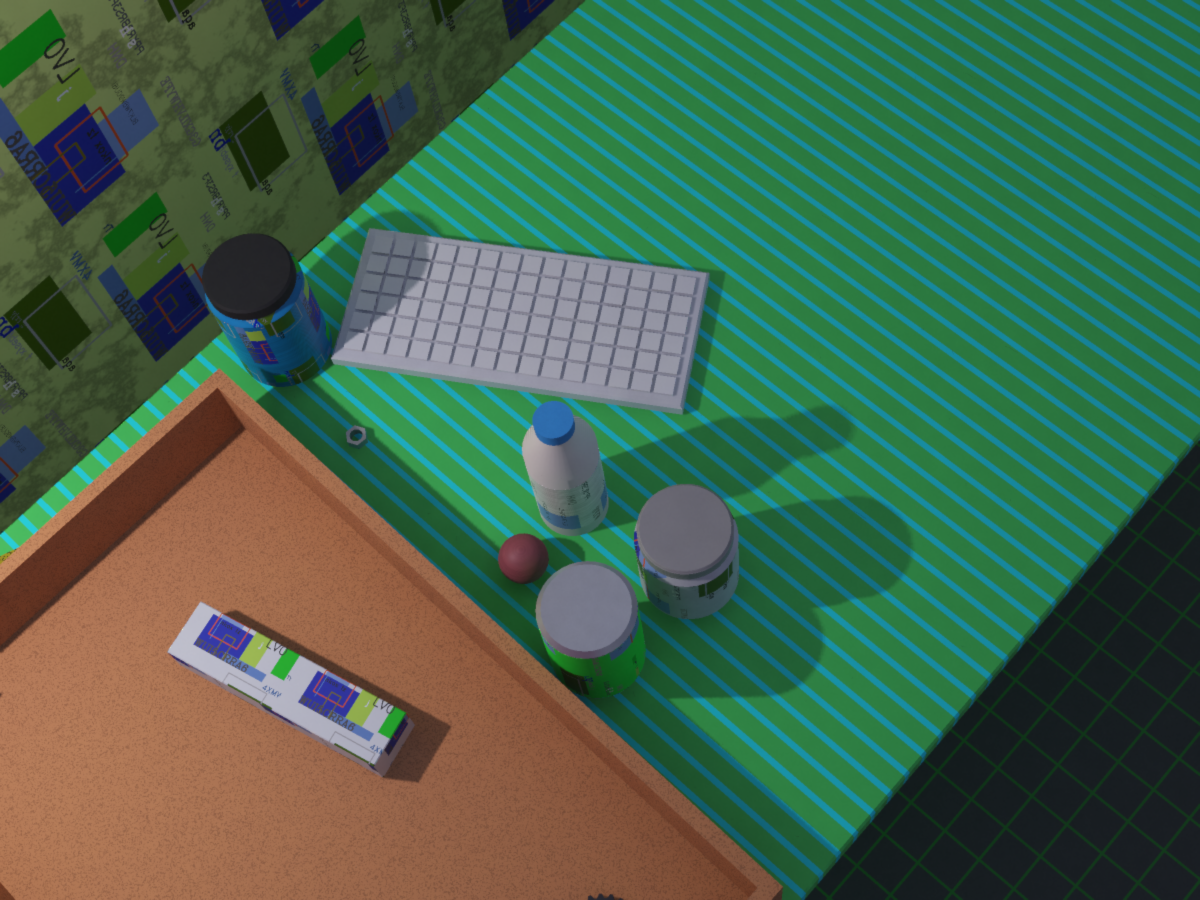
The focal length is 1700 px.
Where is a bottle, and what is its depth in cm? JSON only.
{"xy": [565, 470], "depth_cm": 126.0}
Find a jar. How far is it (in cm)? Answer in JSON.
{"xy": [266, 309], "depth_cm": 133.0}
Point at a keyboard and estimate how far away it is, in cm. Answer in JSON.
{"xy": [523, 320], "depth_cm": 143.2}
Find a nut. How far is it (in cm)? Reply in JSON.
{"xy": [359, 442], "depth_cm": 140.7}
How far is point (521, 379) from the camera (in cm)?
141.3
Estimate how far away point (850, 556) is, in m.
1.340
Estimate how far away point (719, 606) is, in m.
1.319
